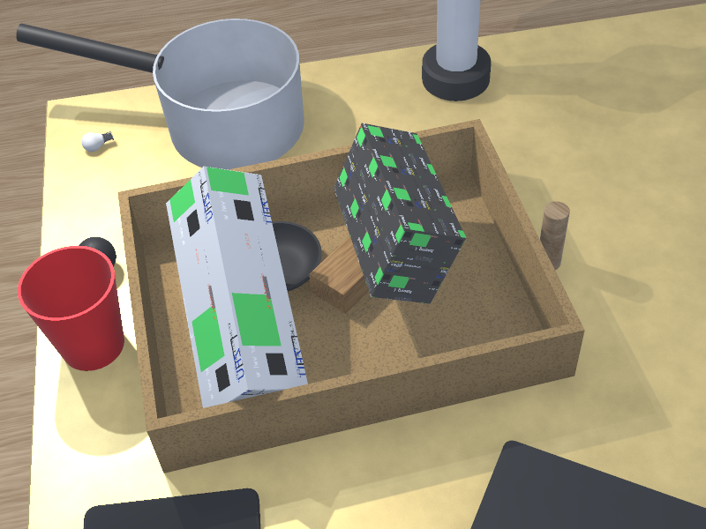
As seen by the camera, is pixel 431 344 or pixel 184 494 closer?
pixel 184 494

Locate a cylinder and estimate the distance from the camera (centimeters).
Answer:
(554, 230), 98.9 centimeters

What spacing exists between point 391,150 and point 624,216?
0.284 metres

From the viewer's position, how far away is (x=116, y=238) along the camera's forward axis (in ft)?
3.603

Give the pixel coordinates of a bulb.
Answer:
(95,140)

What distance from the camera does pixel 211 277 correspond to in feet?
2.959

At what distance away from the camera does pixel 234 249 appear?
35.60 inches

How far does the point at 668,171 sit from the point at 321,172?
1.304ft

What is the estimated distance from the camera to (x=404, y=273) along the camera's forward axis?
0.922 metres

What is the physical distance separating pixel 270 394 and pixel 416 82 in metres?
0.536

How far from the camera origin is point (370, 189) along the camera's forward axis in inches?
38.05

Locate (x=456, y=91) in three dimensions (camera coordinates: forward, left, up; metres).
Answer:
(1.203, -0.127, 0.212)

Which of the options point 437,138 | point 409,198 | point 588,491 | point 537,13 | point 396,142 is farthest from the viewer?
point 537,13

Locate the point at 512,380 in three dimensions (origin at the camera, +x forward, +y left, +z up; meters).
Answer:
(0.930, -0.150, -0.110)

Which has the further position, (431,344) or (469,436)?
(431,344)

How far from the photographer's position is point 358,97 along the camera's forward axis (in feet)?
4.047

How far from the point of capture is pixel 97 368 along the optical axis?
98.2cm

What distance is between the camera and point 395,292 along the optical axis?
93.6 cm

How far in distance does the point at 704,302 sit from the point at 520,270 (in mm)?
188
